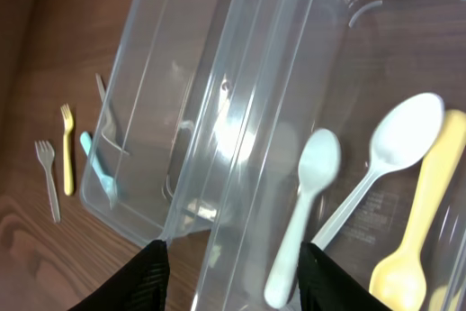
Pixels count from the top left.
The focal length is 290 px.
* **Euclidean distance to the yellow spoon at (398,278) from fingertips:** 164 mm
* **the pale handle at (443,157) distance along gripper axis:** 107 mm
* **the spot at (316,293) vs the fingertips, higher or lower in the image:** lower
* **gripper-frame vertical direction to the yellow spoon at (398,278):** down
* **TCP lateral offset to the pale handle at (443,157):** right 144 mm
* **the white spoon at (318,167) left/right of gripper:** right
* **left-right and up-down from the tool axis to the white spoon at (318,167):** right 73 mm, down 48 mm
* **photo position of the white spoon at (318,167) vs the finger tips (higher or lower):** higher
